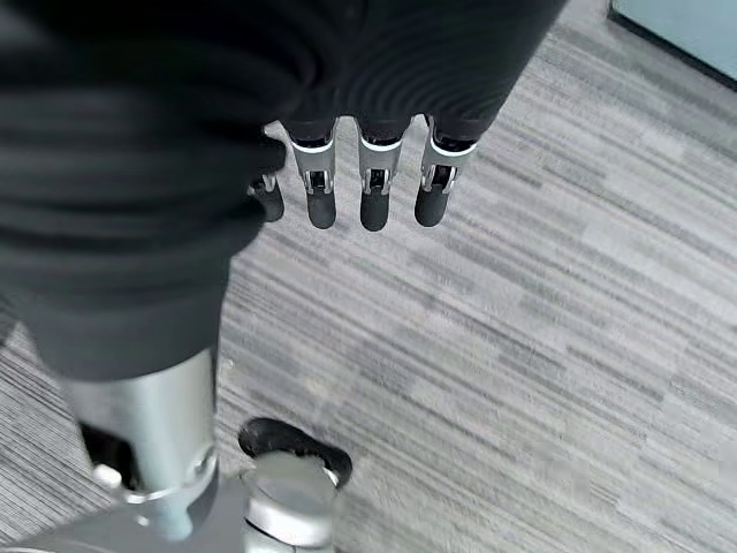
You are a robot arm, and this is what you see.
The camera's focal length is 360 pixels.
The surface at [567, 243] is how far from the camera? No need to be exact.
62 cm
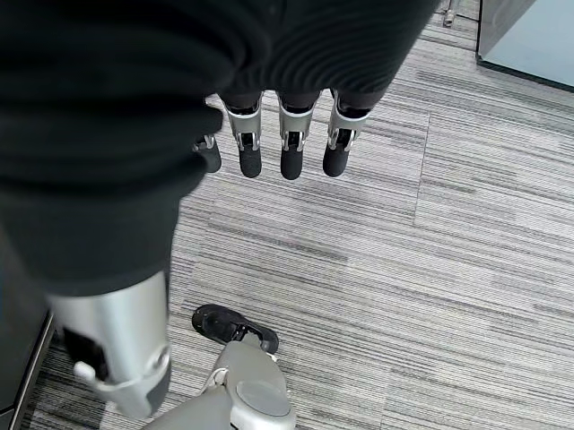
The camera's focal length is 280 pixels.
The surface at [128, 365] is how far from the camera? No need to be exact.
7 cm
